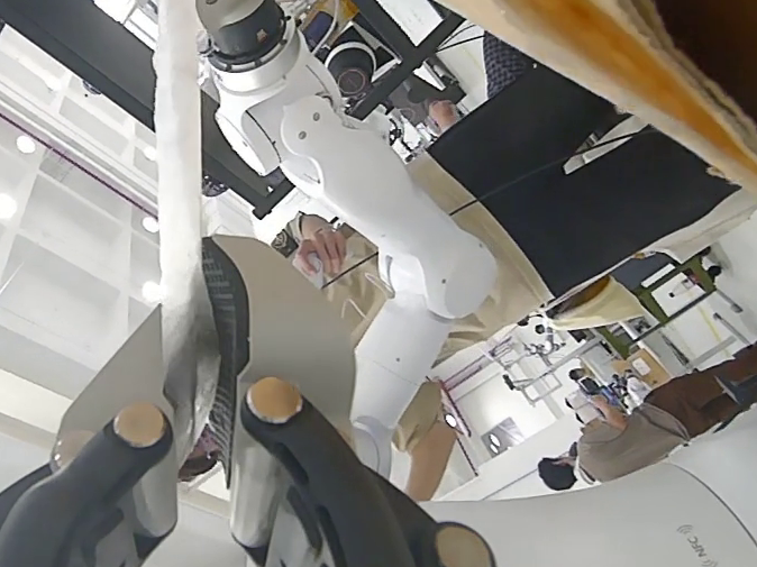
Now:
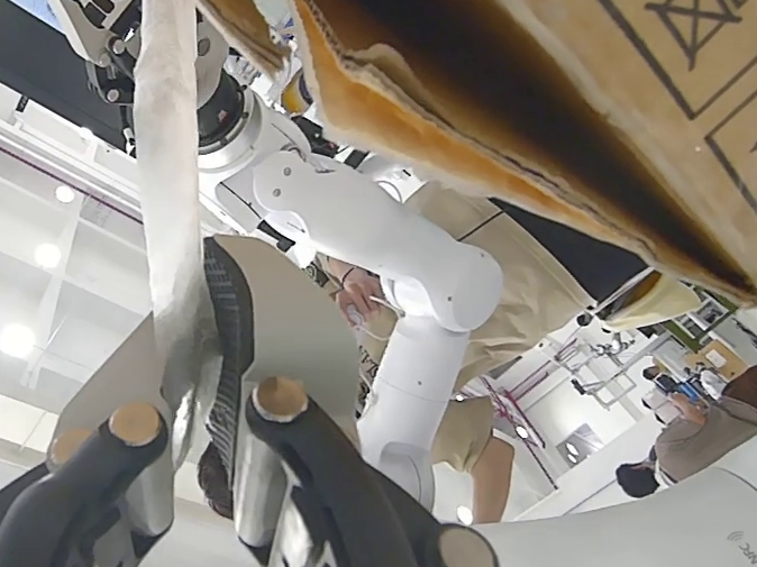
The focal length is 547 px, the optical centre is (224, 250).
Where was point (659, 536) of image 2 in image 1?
[615, 527]
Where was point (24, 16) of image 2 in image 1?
out of view
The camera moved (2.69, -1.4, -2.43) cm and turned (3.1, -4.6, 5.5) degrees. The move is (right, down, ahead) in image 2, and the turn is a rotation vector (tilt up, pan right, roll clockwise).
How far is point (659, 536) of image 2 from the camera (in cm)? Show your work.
Match in image 1: (615, 527)
Lens distortion: too large to triangulate
Depth by eye: about 44.5 cm
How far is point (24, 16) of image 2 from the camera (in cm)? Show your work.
Match in image 1: out of view, so can't triangulate
Depth by eye: about 97.9 cm
